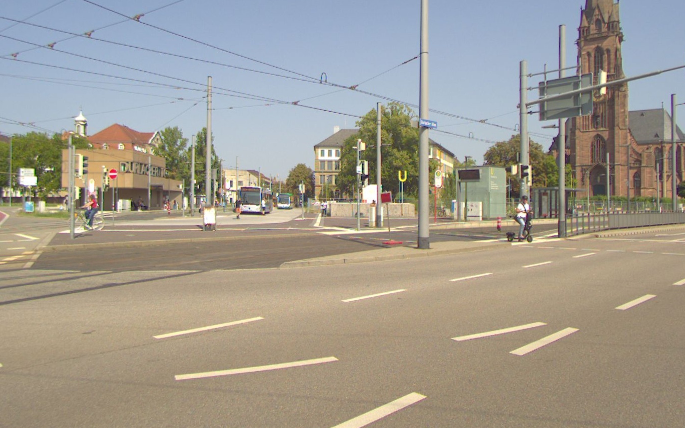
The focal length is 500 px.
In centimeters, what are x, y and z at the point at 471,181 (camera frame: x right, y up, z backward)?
(1033, 257, -4084)

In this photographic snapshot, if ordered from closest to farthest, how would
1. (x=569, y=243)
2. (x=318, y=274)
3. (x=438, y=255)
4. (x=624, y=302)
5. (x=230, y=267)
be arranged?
1. (x=624, y=302)
2. (x=318, y=274)
3. (x=230, y=267)
4. (x=438, y=255)
5. (x=569, y=243)

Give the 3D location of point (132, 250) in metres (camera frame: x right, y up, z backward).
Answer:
(-6.19, -1.04, -14.24)

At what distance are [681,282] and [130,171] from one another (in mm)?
61156

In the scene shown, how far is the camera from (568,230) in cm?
2417

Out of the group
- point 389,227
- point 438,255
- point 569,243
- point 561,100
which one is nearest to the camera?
point 438,255

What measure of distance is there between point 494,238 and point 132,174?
52581 millimetres

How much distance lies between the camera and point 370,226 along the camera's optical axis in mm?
28045

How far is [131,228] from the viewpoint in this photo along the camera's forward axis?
24.3m

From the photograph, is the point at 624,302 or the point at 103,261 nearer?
the point at 624,302

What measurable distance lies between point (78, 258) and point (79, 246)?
344cm

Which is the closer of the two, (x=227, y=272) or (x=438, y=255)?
(x=227, y=272)

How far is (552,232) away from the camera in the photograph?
23.2 m

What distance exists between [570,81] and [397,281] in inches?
557

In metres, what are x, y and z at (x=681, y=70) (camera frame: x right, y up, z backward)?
(11.13, 4.56, -16.97)

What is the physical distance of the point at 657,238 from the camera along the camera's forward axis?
1930 centimetres

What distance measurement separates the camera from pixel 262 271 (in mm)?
10169

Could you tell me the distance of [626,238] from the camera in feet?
64.5

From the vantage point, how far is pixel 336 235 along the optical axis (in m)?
21.2

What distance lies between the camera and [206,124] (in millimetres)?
25110

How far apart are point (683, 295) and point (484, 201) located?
3308 centimetres

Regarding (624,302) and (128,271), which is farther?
(128,271)

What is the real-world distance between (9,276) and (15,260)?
2.75 meters
